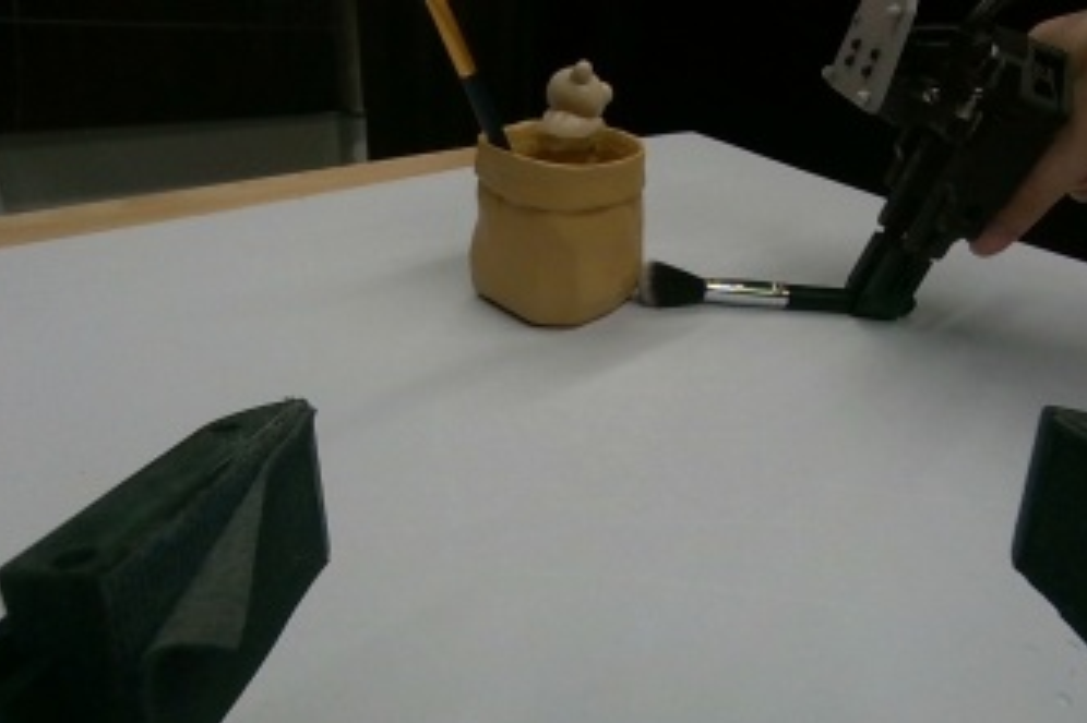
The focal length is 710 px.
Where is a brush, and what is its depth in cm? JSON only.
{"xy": [676, 286], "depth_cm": 36.5}
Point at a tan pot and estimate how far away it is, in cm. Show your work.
Position in the image: (558, 220)
Edge pixels: (480, 221), (640, 228)
Size in the image = √((640 − 480)² + (228 − 221)²) = 160 px
Physical size ≈ 7.3 cm
Distance from the camera = focal length × physical size ÷ size in the image = 710 × 7.3 ÷ 160 = 32.4 cm
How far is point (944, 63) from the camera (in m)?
0.302
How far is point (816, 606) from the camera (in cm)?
21.4
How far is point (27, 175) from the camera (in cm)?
136.8
